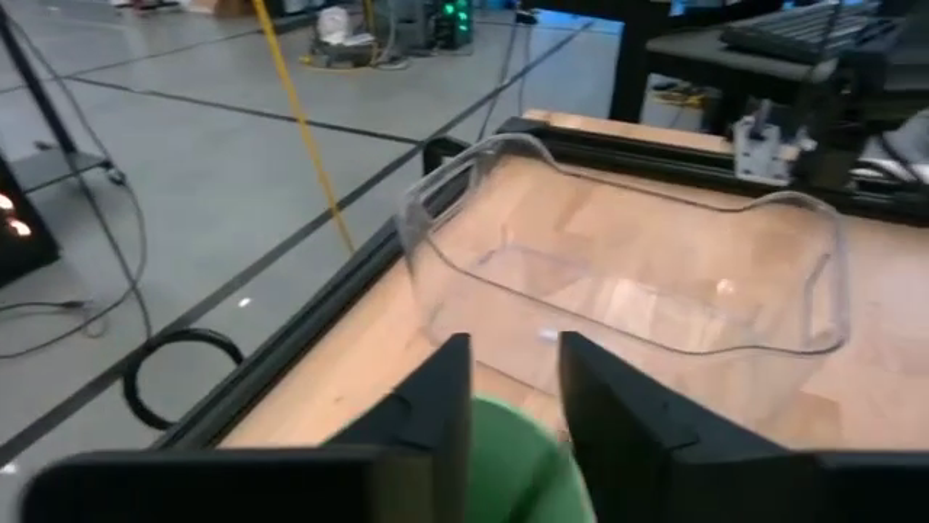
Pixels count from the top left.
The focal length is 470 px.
How far past the fingertips, in the pointing direction, is the green cup at 507,458 in centimeters? Number only.

3.4

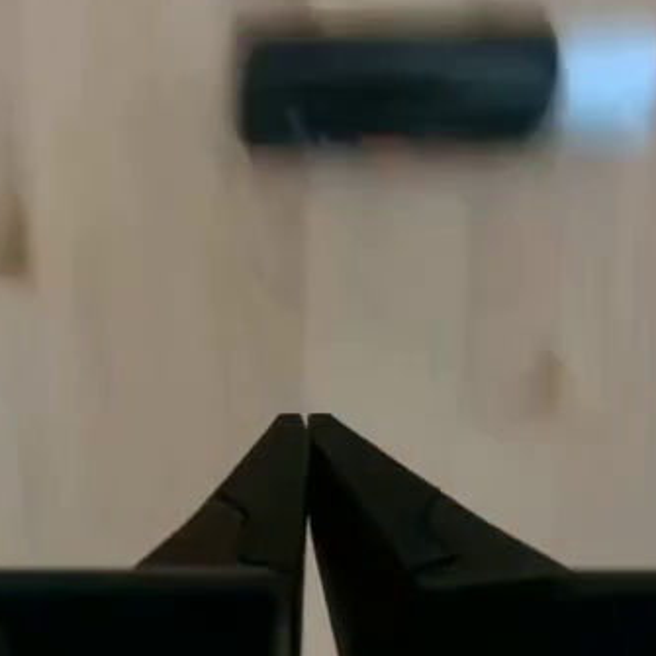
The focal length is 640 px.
How far past the fingertips, in the pointing direction, is the white cap at 611,85 in centimeters? Number only.

8.3

